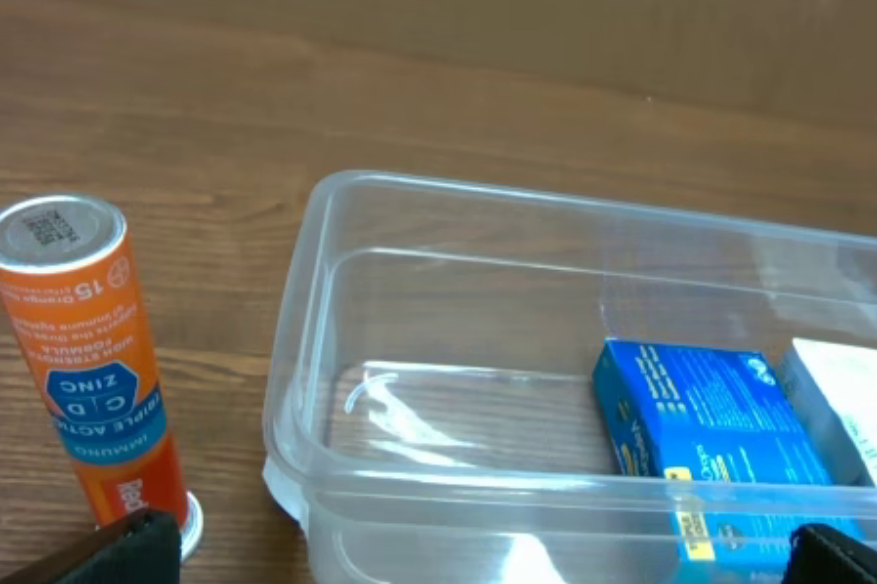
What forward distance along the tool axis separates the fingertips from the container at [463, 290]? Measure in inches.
7 inches
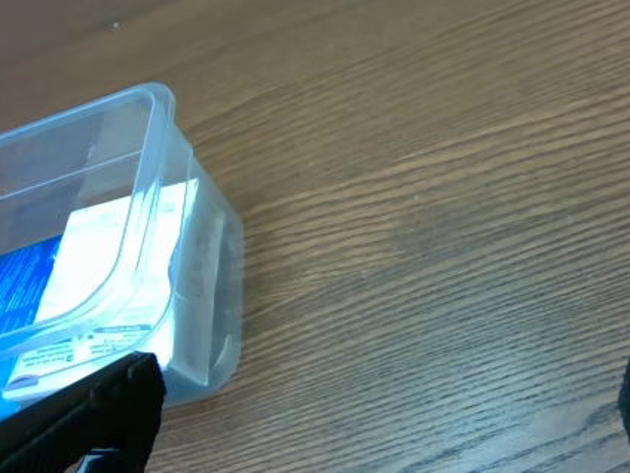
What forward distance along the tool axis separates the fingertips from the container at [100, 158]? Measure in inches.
7 inches
